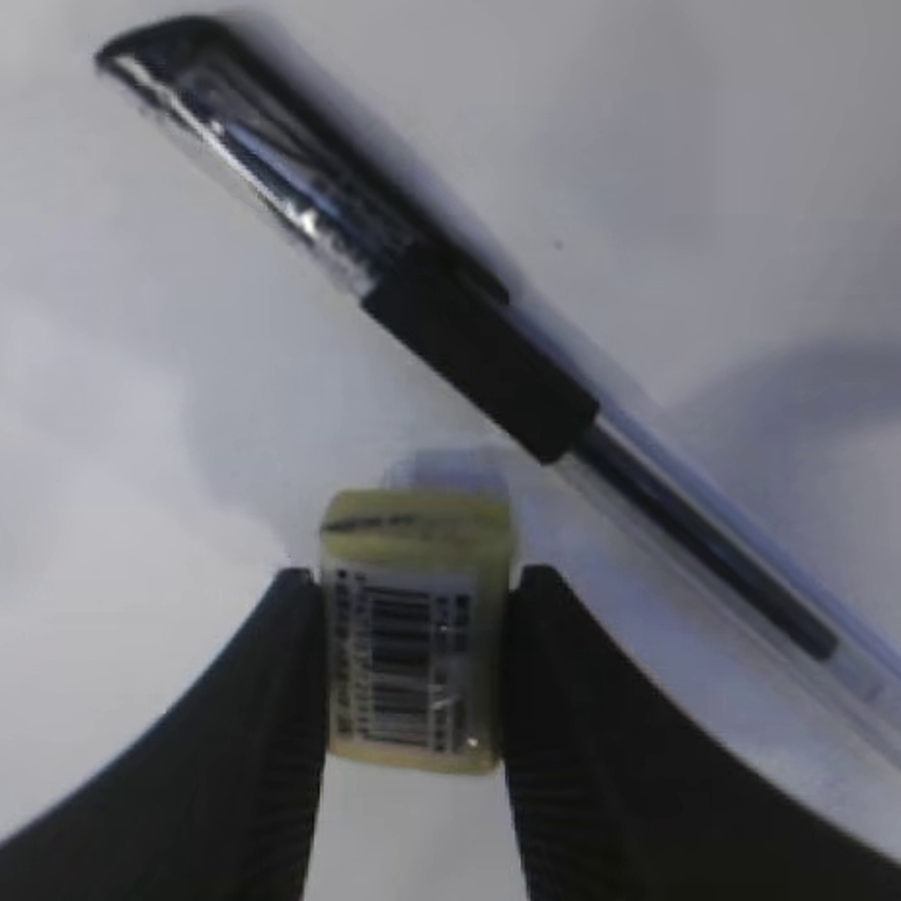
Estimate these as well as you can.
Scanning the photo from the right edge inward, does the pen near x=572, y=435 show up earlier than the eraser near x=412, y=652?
yes
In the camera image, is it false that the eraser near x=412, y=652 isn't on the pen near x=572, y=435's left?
yes
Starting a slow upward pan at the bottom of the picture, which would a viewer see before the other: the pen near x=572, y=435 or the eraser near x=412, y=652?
the eraser
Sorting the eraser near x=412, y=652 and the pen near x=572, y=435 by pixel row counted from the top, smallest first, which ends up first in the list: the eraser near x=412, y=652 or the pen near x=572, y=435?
the pen
